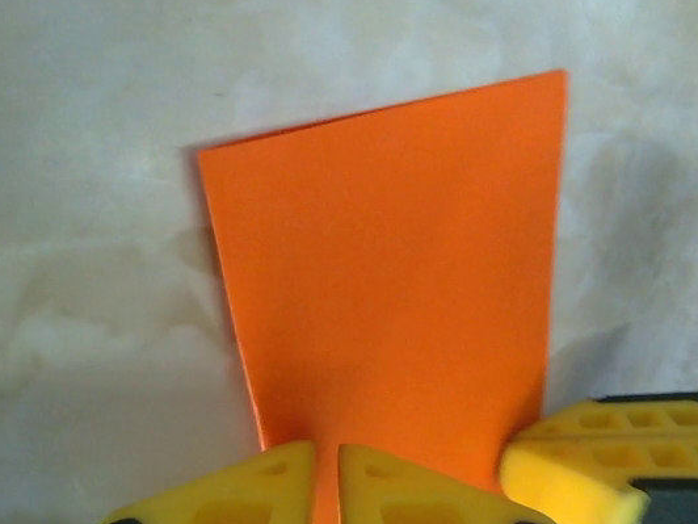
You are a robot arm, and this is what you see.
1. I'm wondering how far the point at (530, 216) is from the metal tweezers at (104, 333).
no metal tweezers in view
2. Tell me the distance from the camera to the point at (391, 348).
about 109 mm
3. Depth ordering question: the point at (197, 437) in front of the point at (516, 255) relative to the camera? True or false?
true
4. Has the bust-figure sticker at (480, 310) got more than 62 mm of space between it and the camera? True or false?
not found
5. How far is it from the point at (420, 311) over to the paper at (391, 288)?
about 12 mm
